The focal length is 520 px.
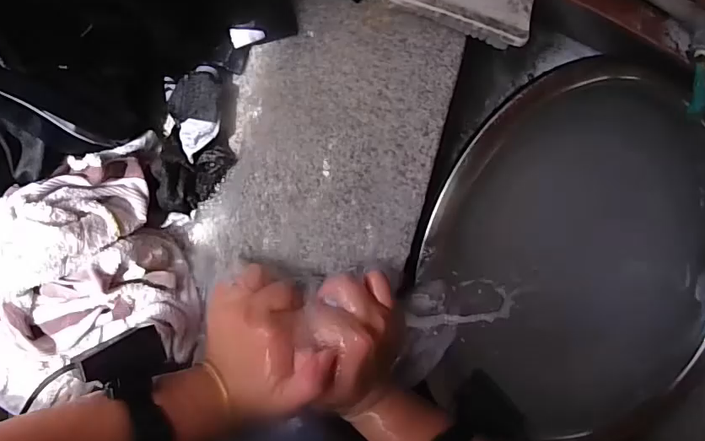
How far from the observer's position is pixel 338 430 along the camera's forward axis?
424mm

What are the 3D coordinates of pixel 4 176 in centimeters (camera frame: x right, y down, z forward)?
(-25.5, -3.2, 31.9)

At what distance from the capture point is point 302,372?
1.194 feet

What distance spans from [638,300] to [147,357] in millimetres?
544

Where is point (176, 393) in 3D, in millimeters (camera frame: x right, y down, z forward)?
(-127, 131, 356)

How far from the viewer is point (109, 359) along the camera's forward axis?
1.072 feet

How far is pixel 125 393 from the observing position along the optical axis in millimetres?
330

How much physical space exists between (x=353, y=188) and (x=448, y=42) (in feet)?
0.54

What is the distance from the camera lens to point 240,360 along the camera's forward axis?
376 mm

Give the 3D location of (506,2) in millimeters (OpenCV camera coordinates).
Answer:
(148, -195, 432)

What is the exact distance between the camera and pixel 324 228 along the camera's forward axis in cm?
46.2

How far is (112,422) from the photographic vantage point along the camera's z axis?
0.31 metres

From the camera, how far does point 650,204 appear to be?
0.54 metres

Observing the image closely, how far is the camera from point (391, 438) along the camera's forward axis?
0.40 meters

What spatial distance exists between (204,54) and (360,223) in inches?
8.01
